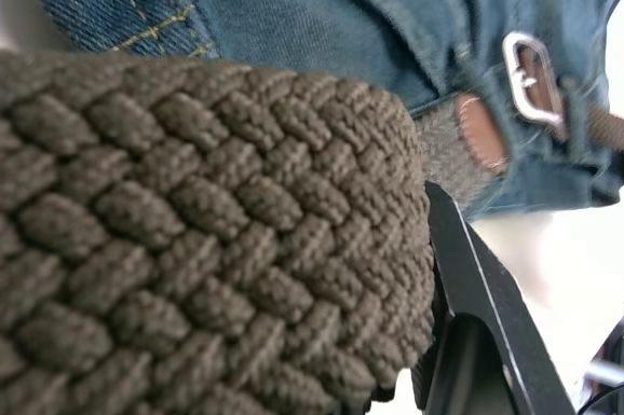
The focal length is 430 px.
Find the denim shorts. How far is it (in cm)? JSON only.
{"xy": [408, 11], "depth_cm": 14.2}
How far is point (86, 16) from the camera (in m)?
0.085
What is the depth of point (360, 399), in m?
0.052
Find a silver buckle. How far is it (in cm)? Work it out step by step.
Location: (514, 40)
Edges: (522, 33), (542, 121)
Apparent span = √((542 − 522)² + (121 − 33)²) = 90 px
Actual span ≈ 4.2 cm
Depth = focal length × actual span / apparent span = 430 × 4.2 / 90 = 20.1 cm
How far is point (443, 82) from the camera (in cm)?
15.3
